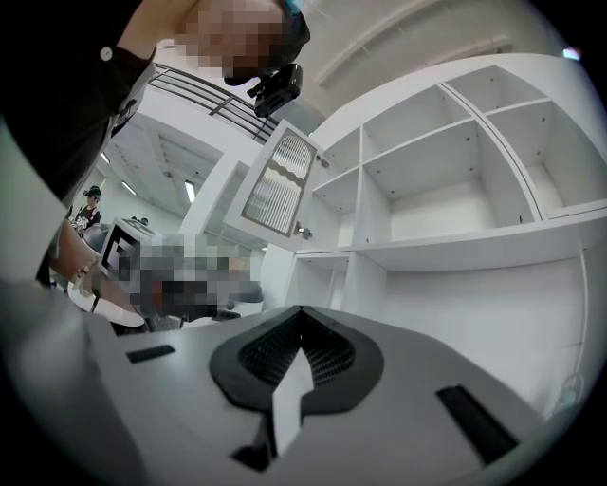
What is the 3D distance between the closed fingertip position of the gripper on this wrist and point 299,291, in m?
0.486

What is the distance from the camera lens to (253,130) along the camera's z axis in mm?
2072

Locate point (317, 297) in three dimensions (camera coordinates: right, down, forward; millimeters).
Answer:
(55, 270, 608)

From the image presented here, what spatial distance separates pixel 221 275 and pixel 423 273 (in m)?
0.552

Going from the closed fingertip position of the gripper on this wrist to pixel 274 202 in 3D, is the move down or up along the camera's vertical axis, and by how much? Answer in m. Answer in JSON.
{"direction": "up", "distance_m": 0.193}

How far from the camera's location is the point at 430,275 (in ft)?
1.209

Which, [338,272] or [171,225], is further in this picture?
[171,225]

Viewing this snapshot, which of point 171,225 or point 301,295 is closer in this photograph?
point 301,295

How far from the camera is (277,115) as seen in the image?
3081 millimetres

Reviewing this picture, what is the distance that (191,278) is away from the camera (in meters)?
0.136

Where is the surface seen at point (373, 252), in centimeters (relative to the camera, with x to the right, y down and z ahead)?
(17.8, 4.1, 35.0)

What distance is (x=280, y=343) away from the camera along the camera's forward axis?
0.242ft

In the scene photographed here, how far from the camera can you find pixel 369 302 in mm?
387

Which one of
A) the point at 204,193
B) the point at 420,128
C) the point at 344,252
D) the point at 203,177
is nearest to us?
the point at 344,252

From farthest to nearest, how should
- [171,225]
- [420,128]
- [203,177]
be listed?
[171,225]
[203,177]
[420,128]

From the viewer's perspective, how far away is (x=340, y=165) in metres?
0.854

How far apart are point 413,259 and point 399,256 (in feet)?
0.137

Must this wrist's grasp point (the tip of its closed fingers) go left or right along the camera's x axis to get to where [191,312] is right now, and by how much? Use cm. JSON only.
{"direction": "left", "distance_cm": 14.8}

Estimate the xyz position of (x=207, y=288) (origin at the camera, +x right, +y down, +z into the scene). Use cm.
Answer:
(-11.5, 6.0, 14.5)

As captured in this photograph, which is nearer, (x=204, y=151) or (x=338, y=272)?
(x=338, y=272)

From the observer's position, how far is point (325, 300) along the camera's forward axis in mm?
634

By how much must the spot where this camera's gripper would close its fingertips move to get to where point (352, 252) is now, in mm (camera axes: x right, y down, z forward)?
(134, -13, 263)

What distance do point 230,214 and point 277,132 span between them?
0.486m

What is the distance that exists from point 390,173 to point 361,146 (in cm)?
16.4

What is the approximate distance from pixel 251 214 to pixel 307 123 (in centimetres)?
400.7

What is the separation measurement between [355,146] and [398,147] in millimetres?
412

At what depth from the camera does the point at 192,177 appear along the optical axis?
2334mm
